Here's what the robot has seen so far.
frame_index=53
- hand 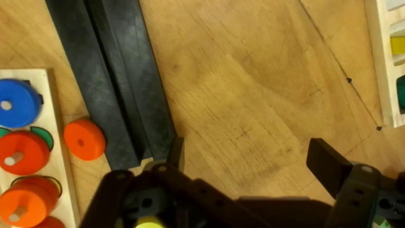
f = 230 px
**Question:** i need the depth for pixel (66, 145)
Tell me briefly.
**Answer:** The distance between the lens and pixel (66, 145) is 20.6 centimeters.

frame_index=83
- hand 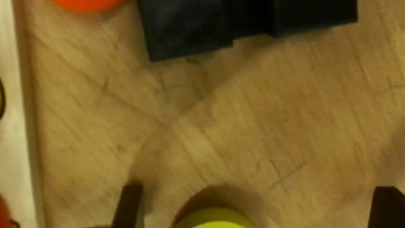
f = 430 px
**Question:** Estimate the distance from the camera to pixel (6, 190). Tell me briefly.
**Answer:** By my estimate, pixel (6, 190) is 13.9 centimeters from the camera.

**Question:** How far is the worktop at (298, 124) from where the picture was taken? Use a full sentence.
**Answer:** The worktop at (298, 124) has a depth from the camera of 15.5 centimeters.

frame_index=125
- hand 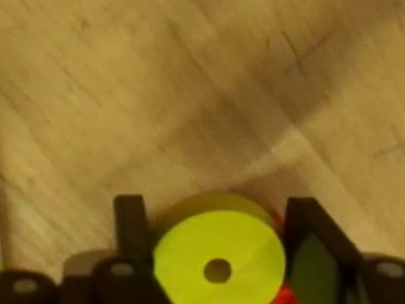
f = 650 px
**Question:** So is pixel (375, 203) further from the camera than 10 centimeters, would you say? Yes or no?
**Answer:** yes

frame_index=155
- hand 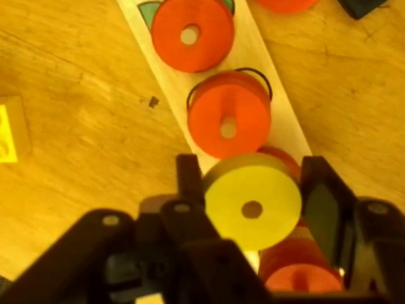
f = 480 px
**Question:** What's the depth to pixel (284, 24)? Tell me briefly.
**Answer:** The distance from the camera to pixel (284, 24) is 22.4 centimeters.

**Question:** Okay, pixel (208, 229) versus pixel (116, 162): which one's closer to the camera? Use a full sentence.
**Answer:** Of the two, pixel (208, 229) and pixel (116, 162), the one nearest the camera is pixel (208, 229).

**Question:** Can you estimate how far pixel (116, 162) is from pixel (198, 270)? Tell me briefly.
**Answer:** The 3D distance between pixel (198, 270) and pixel (116, 162) comes to 17.2 centimeters.

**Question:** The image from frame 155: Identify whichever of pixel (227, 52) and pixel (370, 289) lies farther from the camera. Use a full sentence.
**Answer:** Comparing how far pixel (227, 52) and pixel (370, 289) are from the camera, the farther is pixel (227, 52).

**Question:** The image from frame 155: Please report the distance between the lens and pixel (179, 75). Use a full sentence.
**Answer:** Seen from the camera, pixel (179, 75) lies at a depth of 22.6 centimeters.

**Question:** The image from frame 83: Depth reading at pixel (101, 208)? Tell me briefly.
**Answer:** The distance from the camera to pixel (101, 208) is 15.7 centimeters.

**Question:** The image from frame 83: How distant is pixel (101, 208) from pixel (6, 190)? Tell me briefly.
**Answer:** As the crow flies, pixel (6, 190) to pixel (101, 208) is 3.5 centimeters.

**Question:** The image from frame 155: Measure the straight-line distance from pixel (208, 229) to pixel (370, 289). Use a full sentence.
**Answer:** The segment joining pixel (208, 229) and pixel (370, 289) has a length of 3.7 centimeters.

